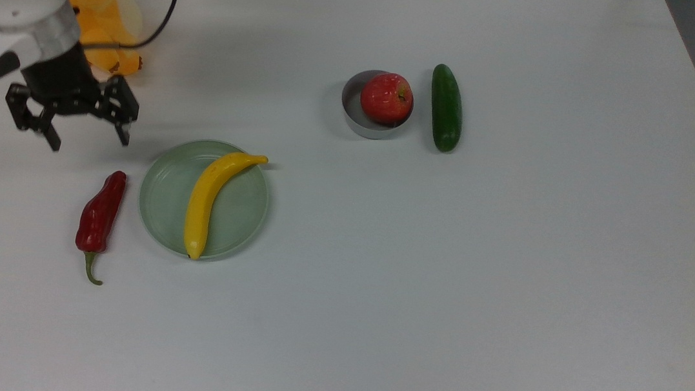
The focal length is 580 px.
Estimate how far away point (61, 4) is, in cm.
59.6
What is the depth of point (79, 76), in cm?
65.9
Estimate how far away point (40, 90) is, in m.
0.653
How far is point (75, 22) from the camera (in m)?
0.625
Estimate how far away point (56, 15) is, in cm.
59.3
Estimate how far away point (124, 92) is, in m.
0.710
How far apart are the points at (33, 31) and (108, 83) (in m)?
0.118
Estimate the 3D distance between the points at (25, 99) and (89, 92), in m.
0.083
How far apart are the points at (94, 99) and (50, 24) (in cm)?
12.5
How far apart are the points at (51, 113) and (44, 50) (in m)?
0.118
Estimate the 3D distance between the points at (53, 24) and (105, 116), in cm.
14.8
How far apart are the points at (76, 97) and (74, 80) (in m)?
0.038
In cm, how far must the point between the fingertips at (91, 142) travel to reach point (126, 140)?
5.1
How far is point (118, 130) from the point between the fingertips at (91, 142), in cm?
5.6
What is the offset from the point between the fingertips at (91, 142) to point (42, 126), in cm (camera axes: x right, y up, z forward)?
-4.7, 1.8, -4.3
